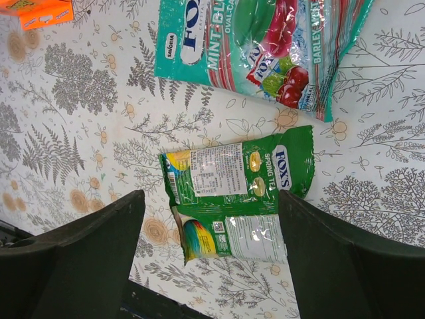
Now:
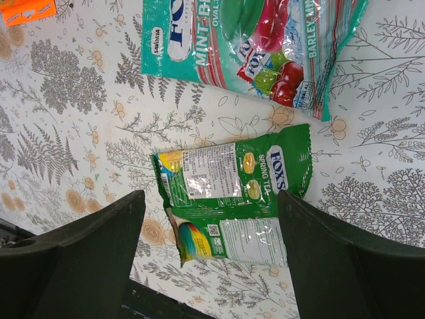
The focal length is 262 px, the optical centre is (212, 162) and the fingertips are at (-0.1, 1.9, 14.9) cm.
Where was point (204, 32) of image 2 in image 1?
[217, 38]
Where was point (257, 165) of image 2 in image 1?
[263, 164]
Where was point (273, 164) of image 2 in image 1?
[278, 163]
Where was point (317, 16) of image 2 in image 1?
[322, 25]
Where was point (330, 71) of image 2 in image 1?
[333, 76]
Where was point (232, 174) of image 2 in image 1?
[238, 172]
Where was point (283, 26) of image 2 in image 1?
[291, 34]
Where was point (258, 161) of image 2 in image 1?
[264, 159]
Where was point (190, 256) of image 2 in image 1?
[194, 254]
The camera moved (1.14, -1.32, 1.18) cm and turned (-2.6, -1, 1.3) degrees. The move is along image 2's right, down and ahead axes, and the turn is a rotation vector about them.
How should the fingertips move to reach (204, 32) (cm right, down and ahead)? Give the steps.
In image 1: (217, 38)
Lens distortion: small
With the camera's turn undone = (217, 38) rotated by (2.6, 1, -1.3) degrees = (219, 23)
Shift in x = 219 - 204 = 15 px
Pixels from centre = 219 - 212 = 7 px
Depth = (focal length * move right - pixels from centre * move ahead) / shift = (262 * 1.14 - 7 * 1.18) / 15 = (298.68 - 8.26) / 15 = 290.42 / 15 = 19.4 cm
Right of the camera = (x - centre x) * depth / focal length = (204 - 212) * 19.4 / 262 = -0.6 cm
Down from the camera = (y - centre y) * depth / focal length = (32 - 162) * 19.4 / 262 = -9.6 cm
Offset = (right, down, depth) - fingertips = (-0.6, -9.6, 19.4) - (-0.1, 1.9, 14.9) = (-0.5, -11.5, 4.5) cm
Is that point where the fingertips would close? no
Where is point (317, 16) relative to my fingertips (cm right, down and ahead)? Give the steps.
In image 1: (322, 25)
Lens distortion: small
With the camera's turn undone = (322, 25) rotated by (2.6, 1, -1.3) degrees = (327, 6)
Shift in x = 327 - 317 = 10 px
Pixels from centre = 327 - 212 = 115 px
Depth = (focal length * move right - pixels from centre * move ahead) / shift = (262 * 1.14 - 115 * 1.18) / 10 = (298.68 - 135.7) / 10 = 162.98 / 10 = 16.3 cm
Right of the camera = (x - centre x) * depth / focal length = (317 - 212) * 16.3 / 262 = 6.5 cm
Down from the camera = (y - centre y) * depth / focal length = (16 - 162) * 16.3 / 262 = -9.1 cm
Offset = (right, down, depth) - fingertips = (6.5, -9.1, 16.3) - (-0.1, 1.9, 14.9) = (6.6, -11.0, 1.4) cm
Is that point where the fingertips would close? no
